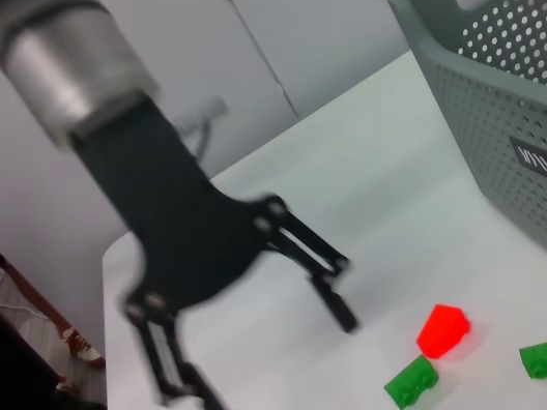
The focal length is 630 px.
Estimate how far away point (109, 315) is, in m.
0.641
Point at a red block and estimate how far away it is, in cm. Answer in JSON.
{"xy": [443, 328], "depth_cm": 40.0}
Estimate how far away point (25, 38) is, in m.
0.320
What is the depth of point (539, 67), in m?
0.522
